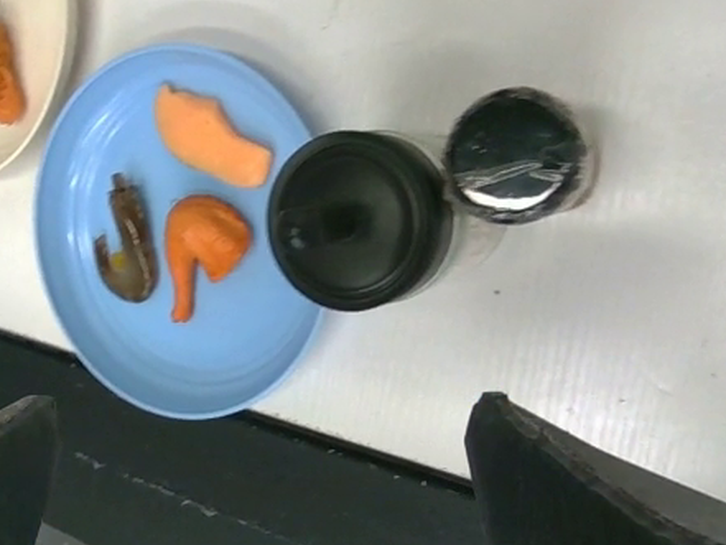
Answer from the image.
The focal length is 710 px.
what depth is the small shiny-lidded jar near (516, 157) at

The depth is 8.8 inches.

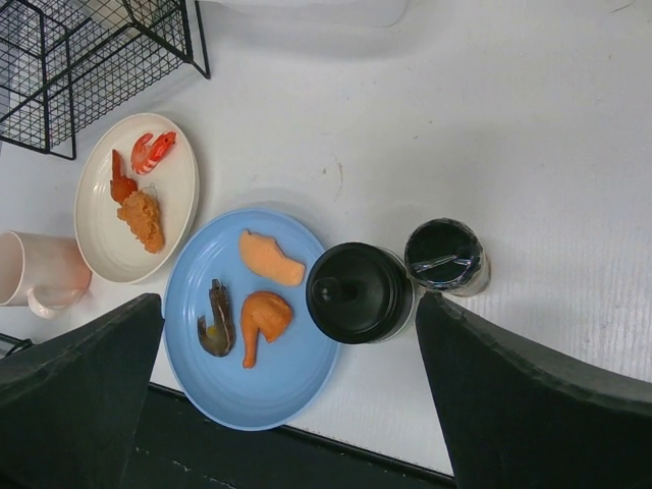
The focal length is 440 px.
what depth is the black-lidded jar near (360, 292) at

The depth is 10.3 inches.

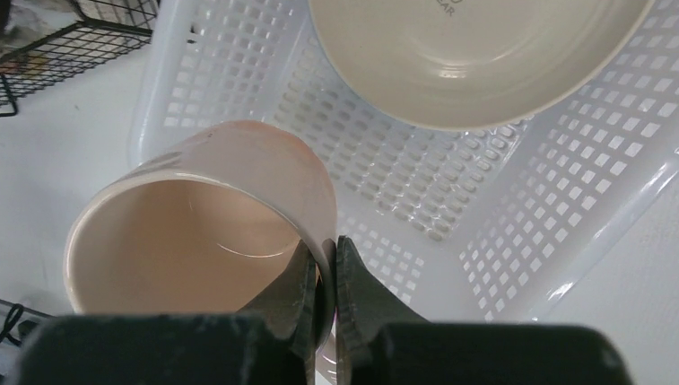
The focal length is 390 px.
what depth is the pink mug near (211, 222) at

The depth is 7.0 inches.

